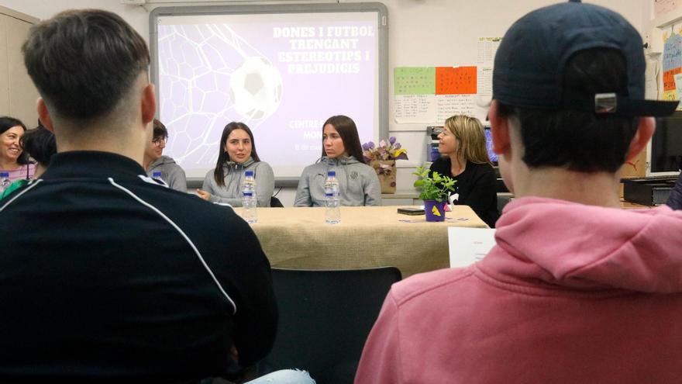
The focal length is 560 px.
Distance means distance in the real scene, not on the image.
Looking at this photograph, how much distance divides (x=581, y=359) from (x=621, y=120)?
0.79ft

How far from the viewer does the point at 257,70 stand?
16.2 feet

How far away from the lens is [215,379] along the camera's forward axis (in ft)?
5.20

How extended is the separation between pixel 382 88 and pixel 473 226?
2711 mm

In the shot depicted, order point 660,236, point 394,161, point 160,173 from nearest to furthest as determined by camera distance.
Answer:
point 660,236 → point 160,173 → point 394,161

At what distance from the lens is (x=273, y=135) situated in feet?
16.3

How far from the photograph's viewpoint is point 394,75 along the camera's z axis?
489cm

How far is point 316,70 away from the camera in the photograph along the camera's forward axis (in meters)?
4.90

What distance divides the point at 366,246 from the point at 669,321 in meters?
1.72

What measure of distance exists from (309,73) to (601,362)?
4.54 m

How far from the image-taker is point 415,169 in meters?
4.89

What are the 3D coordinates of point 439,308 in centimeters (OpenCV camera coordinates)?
(10, 12, 60)

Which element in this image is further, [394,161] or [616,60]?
[394,161]

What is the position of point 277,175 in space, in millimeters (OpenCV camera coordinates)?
(-564, -144, 4973)

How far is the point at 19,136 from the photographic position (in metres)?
3.64

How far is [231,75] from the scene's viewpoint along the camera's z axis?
4.98 metres

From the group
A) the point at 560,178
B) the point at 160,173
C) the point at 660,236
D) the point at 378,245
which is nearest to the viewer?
the point at 660,236

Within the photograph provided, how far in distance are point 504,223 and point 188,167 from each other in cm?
470

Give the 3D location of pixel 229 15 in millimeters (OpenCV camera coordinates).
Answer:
(-963, -1530, 4879)

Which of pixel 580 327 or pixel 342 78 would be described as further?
pixel 342 78

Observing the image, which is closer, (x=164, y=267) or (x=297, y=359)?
(x=164, y=267)

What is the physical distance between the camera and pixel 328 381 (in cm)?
165

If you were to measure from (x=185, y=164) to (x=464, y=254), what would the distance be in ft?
12.5
